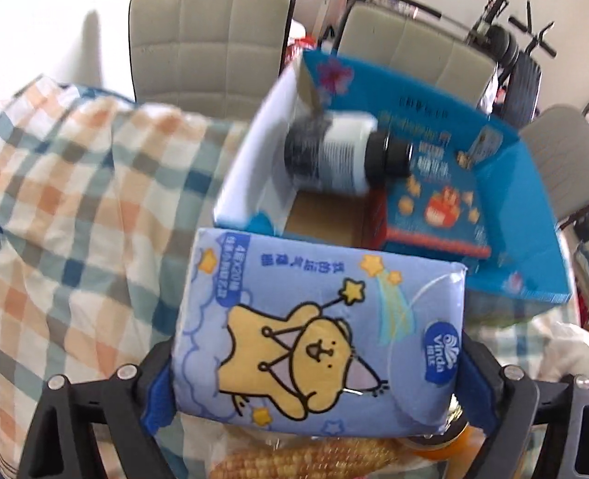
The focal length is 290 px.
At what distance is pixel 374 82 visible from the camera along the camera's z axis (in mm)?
294

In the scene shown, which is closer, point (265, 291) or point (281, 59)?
point (265, 291)

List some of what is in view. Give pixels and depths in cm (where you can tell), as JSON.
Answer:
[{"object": "corn cob", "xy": [303, 470]}, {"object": "dark bottle", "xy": [340, 157], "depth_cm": 23.9}, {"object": "yellow cartoon dog", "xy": [312, 331], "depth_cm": 8.6}, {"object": "blue cardboard box", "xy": [535, 210], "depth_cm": 24.8}, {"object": "blue cracker box", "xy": [437, 206], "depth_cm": 26.4}]

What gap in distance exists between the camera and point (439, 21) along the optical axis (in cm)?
131.3

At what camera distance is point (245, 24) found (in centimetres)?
48.5

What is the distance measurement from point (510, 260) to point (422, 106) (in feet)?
0.717

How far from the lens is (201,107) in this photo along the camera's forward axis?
65.6 centimetres

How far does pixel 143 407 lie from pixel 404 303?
0.087 metres

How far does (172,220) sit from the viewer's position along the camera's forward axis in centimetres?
26.7

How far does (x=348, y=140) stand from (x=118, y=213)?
239 millimetres

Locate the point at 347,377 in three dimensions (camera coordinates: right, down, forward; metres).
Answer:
(0.016, 0.043, 0.081)

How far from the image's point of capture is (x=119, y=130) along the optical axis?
0.919 ft

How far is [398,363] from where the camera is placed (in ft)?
0.269

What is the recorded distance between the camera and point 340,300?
8.9 centimetres

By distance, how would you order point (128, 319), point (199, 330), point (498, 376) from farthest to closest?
point (128, 319), point (199, 330), point (498, 376)

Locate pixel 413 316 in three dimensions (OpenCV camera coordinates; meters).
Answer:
(0.039, 0.026, 0.086)

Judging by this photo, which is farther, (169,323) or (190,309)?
(169,323)

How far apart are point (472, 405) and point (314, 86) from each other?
0.340 metres
